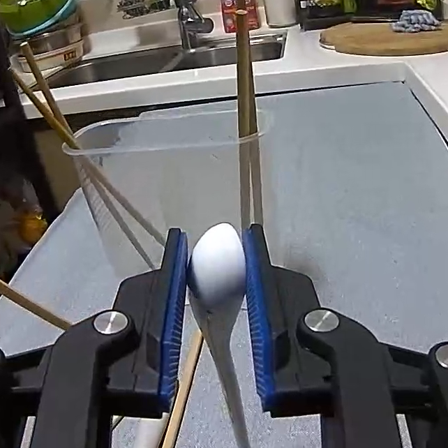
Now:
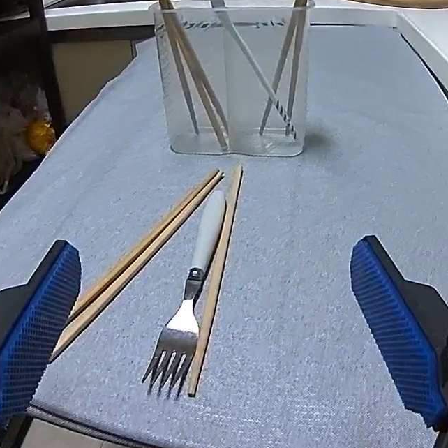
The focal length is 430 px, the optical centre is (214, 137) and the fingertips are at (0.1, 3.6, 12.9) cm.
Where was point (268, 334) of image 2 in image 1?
out of view
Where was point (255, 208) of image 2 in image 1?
[212, 394]
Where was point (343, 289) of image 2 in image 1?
out of view
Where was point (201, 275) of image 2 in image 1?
out of view
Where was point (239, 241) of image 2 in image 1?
[186, 446]
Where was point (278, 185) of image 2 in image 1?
[246, 355]
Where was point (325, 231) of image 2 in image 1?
[296, 430]
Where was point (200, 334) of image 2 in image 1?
out of view
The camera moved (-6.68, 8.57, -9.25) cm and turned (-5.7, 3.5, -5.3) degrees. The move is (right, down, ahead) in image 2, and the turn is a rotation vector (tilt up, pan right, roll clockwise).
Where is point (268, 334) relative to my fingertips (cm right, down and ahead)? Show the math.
Same point in image 1: out of view, so can't triangulate
Depth ≈ 24.8 cm
Right of the camera ≈ 3.4 cm
Down from the camera ≈ 12.3 cm
Offset = (right, down, depth) − fingertips = (3.4, 12.3, 24.8) − (0.1, 3.6, 12.9) = (3.3, 8.7, 11.9) cm
Between the fingers? no
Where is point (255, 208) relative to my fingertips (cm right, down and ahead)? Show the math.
Same point in image 1: (212, 394)
Lens distortion: too large to triangulate
Depth ≈ 36.1 cm
Right of the camera = (x − centre x) × depth / focal length = (255 − 214) × 36.1 / 430 = 3.4 cm
Down from the camera = (y − centre y) × depth / focal length = (208 − 137) × 36.1 / 430 = 6.0 cm
Offset = (right, down, depth) − fingertips = (3.4, 6.0, 36.1) − (0.1, 3.6, 12.9) = (3.3, 2.4, 23.2) cm
Between the fingers? no
